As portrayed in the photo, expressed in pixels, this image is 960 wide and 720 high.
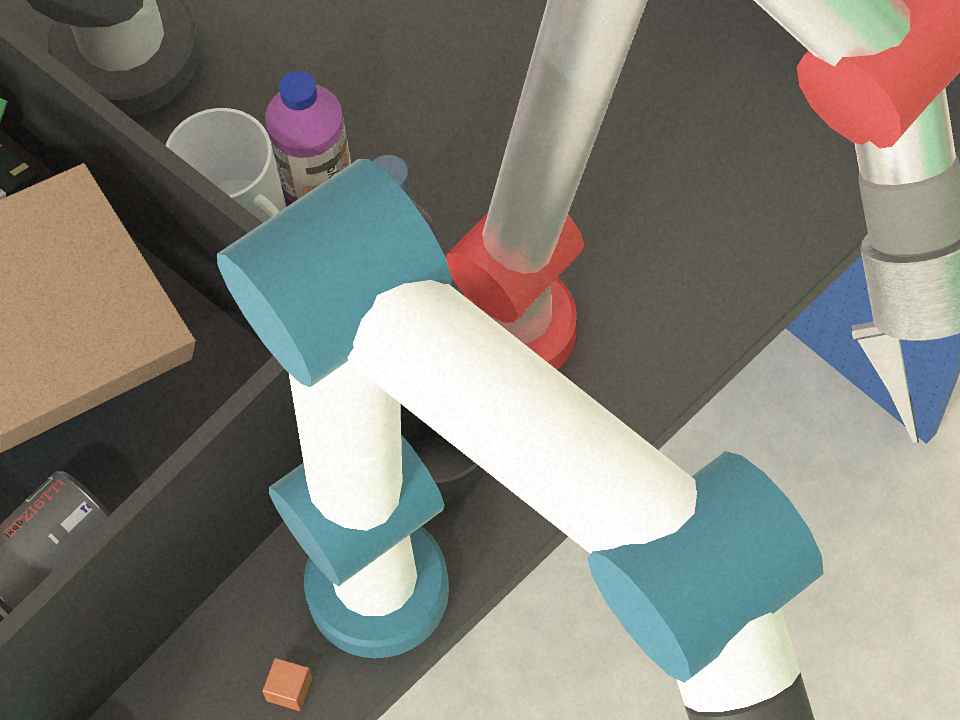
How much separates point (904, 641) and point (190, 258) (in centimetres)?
117.3

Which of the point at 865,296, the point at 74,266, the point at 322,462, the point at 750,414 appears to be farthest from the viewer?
the point at 750,414

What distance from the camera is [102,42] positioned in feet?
5.918

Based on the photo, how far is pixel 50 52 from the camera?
1.857 meters

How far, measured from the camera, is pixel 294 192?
70.62 inches

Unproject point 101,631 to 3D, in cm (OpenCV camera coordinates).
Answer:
(-27.9, 20.0, 153.2)

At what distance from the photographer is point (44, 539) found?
63.16 inches

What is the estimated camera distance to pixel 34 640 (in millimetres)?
1450

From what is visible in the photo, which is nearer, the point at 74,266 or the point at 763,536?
the point at 763,536

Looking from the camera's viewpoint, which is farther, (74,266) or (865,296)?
(865,296)

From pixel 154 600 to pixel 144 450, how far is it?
0.178 m

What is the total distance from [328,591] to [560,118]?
471 millimetres

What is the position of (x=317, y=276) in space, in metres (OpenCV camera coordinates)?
(-0.083, -0.043, 1.065)

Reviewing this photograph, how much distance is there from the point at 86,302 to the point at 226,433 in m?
0.159

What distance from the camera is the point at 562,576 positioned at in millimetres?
2566

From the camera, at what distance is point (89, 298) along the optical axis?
5.095 ft

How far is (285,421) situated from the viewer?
156.1cm
